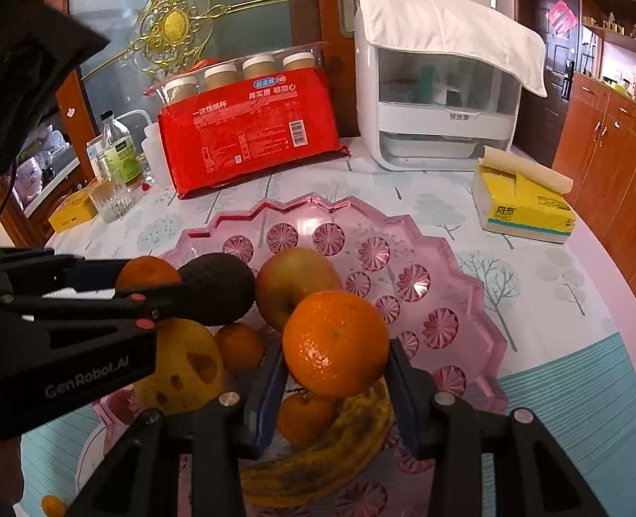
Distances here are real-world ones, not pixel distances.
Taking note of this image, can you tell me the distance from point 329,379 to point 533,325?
22.6 centimetres

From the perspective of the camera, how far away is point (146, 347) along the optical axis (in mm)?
73

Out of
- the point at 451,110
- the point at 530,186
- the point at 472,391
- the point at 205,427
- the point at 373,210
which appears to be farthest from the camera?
the point at 451,110

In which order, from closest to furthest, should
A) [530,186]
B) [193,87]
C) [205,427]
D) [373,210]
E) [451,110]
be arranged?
[205,427]
[373,210]
[530,186]
[451,110]
[193,87]

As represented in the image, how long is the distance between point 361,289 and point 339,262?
0.03 metres

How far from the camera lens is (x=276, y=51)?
35.7cm

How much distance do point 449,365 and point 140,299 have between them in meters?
0.17

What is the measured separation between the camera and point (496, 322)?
0.681 ft

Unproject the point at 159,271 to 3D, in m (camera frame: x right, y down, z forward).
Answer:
(-0.091, 0.006, 0.139)

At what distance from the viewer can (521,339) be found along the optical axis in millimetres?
190

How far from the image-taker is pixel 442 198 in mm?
348

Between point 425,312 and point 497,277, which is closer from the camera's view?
point 425,312

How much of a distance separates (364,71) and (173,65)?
0.42 meters

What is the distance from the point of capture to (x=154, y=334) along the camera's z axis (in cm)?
7.9

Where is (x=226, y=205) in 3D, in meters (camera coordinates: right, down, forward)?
(-0.137, -0.079, 0.388)

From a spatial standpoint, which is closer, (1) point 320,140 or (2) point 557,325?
(2) point 557,325

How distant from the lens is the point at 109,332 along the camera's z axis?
0.07m

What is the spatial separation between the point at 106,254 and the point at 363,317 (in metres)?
0.44

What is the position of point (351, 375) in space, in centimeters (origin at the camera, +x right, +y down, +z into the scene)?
(1.2, 4.2, 9.3)

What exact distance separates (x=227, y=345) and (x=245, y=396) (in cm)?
11.5

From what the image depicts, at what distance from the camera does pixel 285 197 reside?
0.38 metres

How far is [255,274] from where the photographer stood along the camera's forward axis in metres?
0.25
